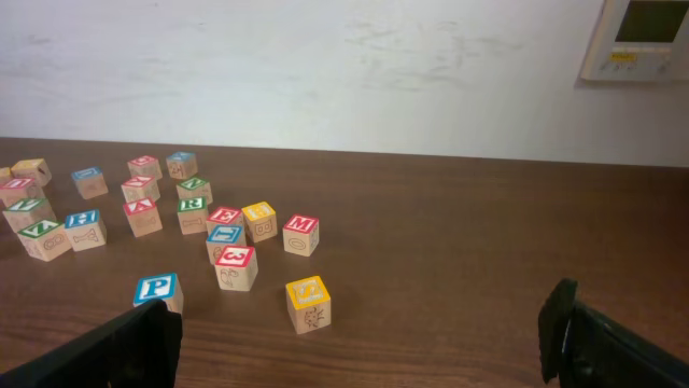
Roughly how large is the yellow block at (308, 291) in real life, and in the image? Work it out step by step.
Physical span ≈ 2.9 cm
Edge pixels: (291, 297), (324, 287)
Span in the image = sqrt((324 - 291)^2 + (297 - 287)^2) = 34 px
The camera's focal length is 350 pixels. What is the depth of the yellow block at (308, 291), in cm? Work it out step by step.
Distance from the camera = focal length * physical span / span in the image = 350 * 2.9 / 34 = 29.9 cm
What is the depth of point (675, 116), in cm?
56.8
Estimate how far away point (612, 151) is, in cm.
60.4
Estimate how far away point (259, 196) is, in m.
0.490
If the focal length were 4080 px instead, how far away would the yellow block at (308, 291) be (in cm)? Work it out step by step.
Distance from the camera = focal length * physical span / span in the image = 4080 * 2.9 / 34 = 348.0 cm
